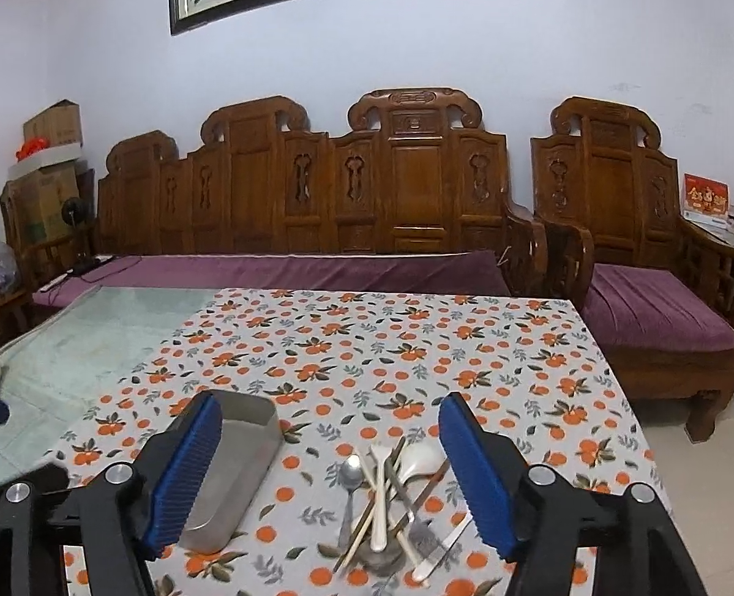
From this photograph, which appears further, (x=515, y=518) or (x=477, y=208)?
(x=477, y=208)

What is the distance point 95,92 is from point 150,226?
0.994 metres

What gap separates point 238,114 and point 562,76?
1.400 metres

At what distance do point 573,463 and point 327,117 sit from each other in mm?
1485

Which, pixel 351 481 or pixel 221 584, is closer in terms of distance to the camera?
pixel 221 584

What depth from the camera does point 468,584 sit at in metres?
0.267

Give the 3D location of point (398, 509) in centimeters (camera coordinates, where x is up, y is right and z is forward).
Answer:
(-22.5, 3.9, 35.8)

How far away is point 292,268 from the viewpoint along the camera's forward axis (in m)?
1.353

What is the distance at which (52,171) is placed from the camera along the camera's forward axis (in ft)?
4.803

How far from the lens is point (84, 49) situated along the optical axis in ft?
4.701

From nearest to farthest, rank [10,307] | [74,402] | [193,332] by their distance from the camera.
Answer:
[74,402]
[193,332]
[10,307]

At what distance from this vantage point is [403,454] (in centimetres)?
42.0

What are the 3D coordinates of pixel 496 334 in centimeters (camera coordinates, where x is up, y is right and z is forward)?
(-6.6, 24.2, 67.2)

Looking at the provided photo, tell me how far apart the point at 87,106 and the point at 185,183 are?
1.009m

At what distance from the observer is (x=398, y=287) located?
1.160 meters

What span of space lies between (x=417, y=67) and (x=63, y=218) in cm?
187.4

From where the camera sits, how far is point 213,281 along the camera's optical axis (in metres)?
1.298

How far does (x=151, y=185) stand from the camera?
165.0 centimetres

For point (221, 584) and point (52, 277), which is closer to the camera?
point (221, 584)

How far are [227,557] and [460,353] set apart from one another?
18.62 inches

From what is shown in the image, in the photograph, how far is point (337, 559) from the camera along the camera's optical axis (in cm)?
30.2

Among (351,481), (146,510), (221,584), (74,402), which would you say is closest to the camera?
(146,510)

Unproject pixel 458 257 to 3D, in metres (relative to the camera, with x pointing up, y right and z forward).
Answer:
(0.146, 0.338, 1.352)
